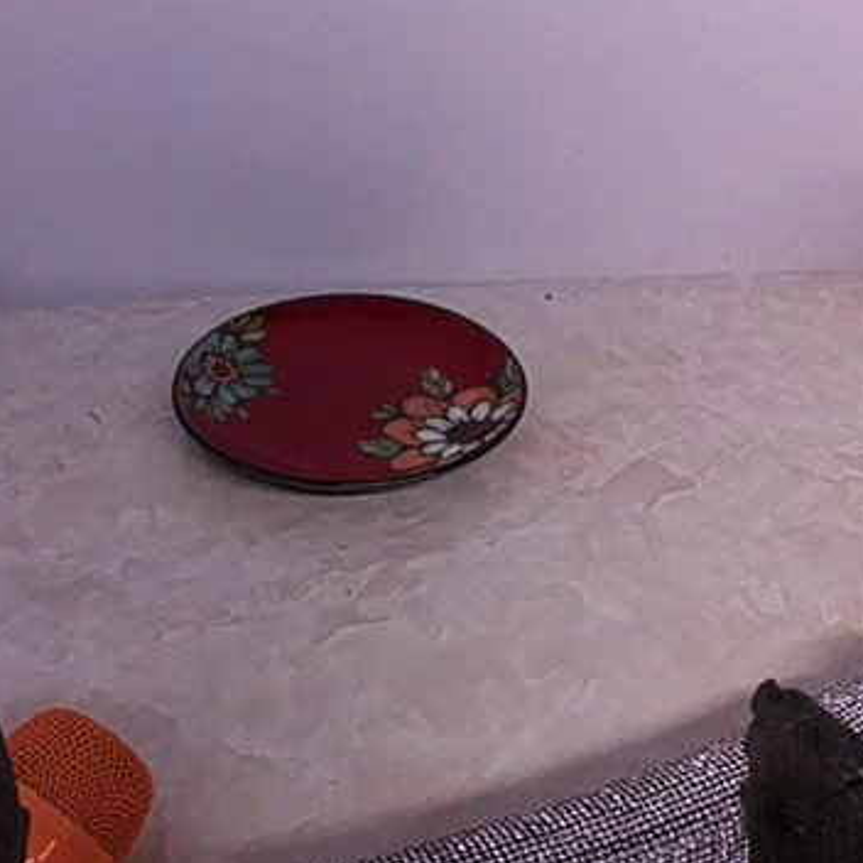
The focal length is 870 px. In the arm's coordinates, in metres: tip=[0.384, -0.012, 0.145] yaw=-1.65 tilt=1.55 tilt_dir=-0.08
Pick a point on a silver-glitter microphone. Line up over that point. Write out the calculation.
Silver-glitter microphone: pixel (648, 842)
Going straight down, the gripper lands: below the image
Offset right in the image ~ 0.064 m
Offset up in the image ~ 0.038 m
Image right, in the arm's axes = (cos(yaw), sin(yaw)) = (cos(-1.65), sin(-1.65)) = (-0.079, -0.997)
Image up, in the arm's axes = (-sin(yaw), cos(yaw)) = (0.997, -0.079)
Move = offset right * image right + offset up * image up = 0.064 * (-0.079, -0.997) + 0.038 * (0.997, -0.079) = (0.033, -0.067) m
Target = tip + move = (0.384, -0.012) + (0.033, -0.067) = (0.417, -0.079) m
Distance to move = sqrt(0.033**2 + (-0.067)**2) = 0.075 m
Already lined up (within 0.02 m)? 0.075 >= 0.02, so no
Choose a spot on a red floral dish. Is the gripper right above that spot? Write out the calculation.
Red floral dish: pixel (332, 393)
Going straight down, the gripper lands: below the image
Offset right in the image ~ -0.019 m
Offset up in the image ~ 0.283 m
Image right, in the arm's axes = (cos(yaw), sin(yaw)) = (cos(-1.65), sin(-1.65)) = (-0.079, -0.997)
Image up, in the arm's axes = (-sin(yaw), cos(yaw)) = (0.997, -0.079)
Move = offset right * image right + offset up * image up = -0.019 * (-0.079, -0.997) + 0.283 * (0.997, -0.079) = (0.284, -0.003) m
Target = tip + move = (0.384, -0.012) + (0.284, -0.003) = (0.668, -0.015) m
Distance to move = sqrt(0.284**2 + (-0.003)**2) = 0.284 m
Lined up (within 0.02 m)? 0.284 >= 0.02, so no
